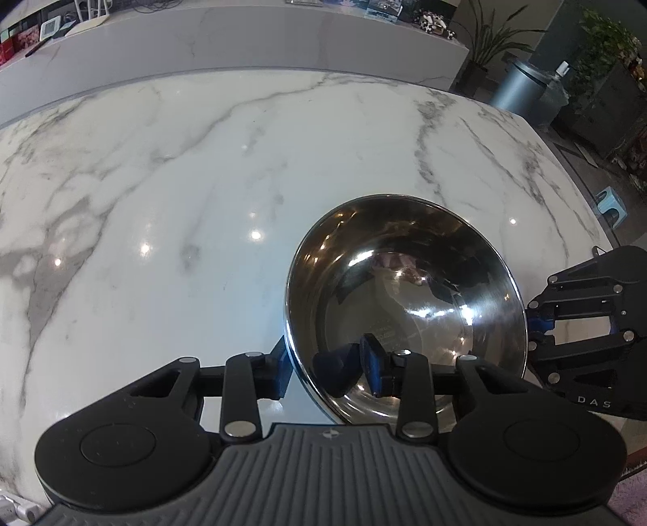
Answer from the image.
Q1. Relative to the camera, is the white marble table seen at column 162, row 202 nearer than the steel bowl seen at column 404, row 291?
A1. No

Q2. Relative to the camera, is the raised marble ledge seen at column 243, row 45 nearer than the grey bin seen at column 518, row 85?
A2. Yes

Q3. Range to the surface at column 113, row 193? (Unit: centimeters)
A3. About 19.7 cm

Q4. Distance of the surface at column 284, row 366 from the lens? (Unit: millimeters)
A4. About 111 mm

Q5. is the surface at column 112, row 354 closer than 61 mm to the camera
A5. No

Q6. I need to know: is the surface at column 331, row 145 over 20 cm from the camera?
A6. Yes

